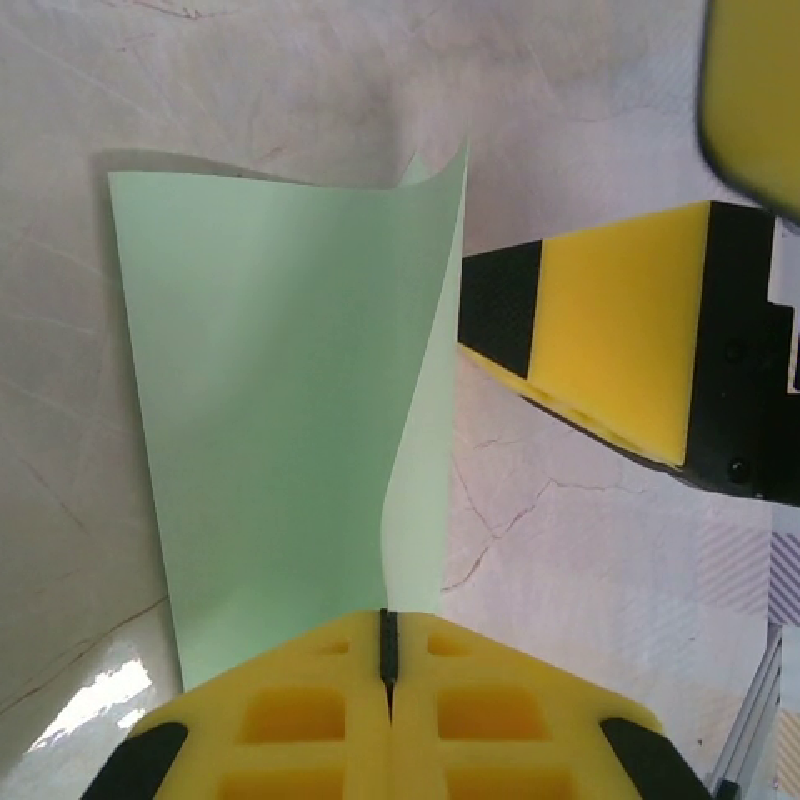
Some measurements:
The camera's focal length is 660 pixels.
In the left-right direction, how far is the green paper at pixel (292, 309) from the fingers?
1.7 centimetres to the left
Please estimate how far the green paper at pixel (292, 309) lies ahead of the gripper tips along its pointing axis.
roughly 4.3 centimetres
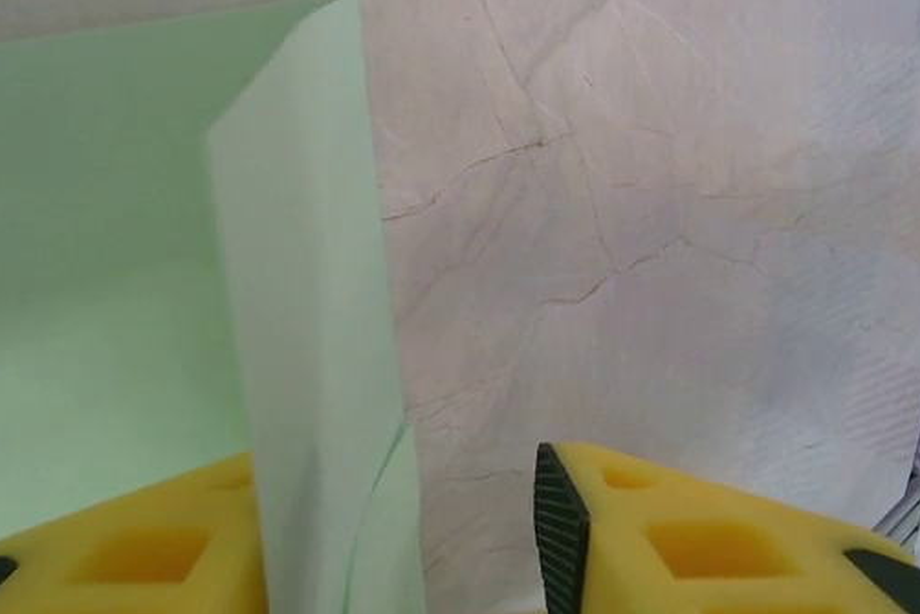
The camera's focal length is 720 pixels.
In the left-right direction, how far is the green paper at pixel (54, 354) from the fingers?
6.0 centimetres to the left
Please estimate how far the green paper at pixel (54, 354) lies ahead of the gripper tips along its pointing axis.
roughly 2.5 centimetres
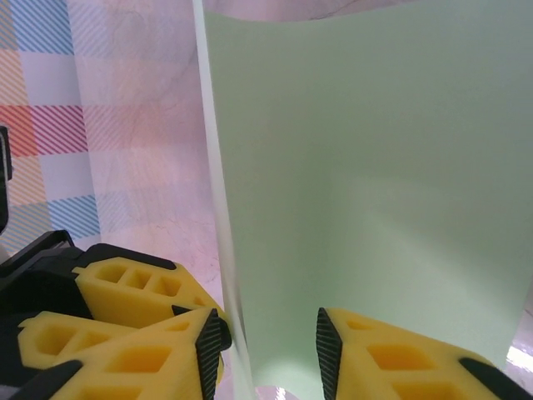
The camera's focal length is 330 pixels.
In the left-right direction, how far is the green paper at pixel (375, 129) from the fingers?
3.8 centimetres to the right
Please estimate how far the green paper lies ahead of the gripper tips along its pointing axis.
roughly 4.7 centimetres
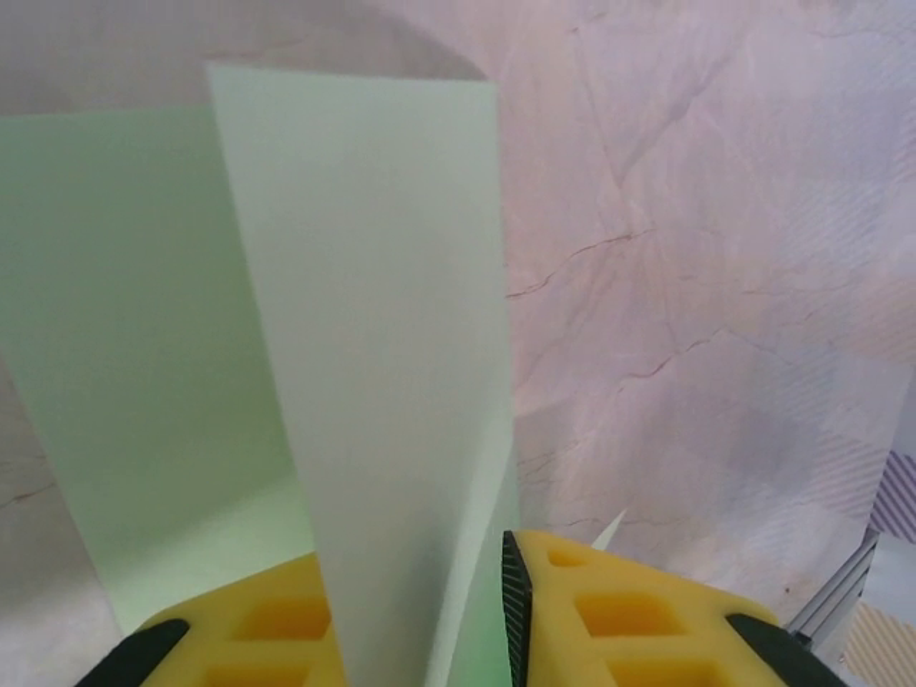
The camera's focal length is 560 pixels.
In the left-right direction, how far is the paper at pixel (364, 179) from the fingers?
1.6 centimetres to the left
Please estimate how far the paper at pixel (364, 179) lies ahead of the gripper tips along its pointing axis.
roughly 3.8 centimetres
